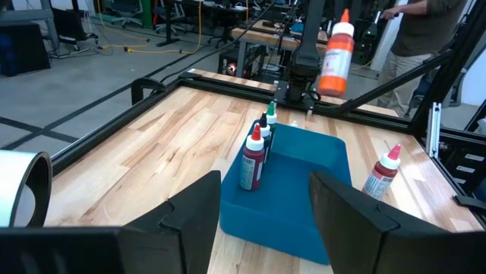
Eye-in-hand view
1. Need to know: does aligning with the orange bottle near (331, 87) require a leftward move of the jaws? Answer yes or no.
no
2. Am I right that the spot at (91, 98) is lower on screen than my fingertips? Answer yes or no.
no
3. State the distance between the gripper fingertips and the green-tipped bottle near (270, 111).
36.8 centimetres
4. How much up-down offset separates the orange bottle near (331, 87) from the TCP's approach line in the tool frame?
0.7 centimetres up
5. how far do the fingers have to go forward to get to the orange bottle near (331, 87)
23.9 centimetres
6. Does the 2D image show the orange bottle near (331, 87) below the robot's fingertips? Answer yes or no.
no
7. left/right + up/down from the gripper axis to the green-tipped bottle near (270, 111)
3.8 centimetres right / 5.5 centimetres down
